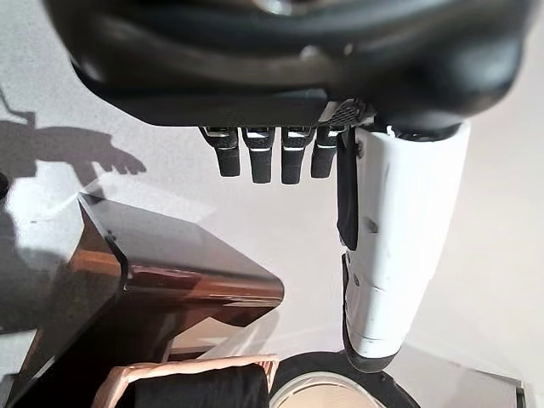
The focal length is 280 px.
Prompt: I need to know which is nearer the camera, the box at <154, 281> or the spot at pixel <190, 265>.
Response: That would be the box at <154, 281>.

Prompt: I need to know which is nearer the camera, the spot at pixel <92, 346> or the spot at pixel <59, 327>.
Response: That would be the spot at pixel <92, 346>.

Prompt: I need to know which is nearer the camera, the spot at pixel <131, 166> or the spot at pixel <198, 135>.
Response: That would be the spot at pixel <131, 166>.

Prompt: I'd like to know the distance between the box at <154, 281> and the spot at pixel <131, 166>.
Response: Just about 42.3 cm.

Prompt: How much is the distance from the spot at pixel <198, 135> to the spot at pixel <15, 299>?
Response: Best guess: 50.3 cm.

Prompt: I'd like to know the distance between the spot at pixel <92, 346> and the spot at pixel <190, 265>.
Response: Roughly 13.6 cm in a straight line.

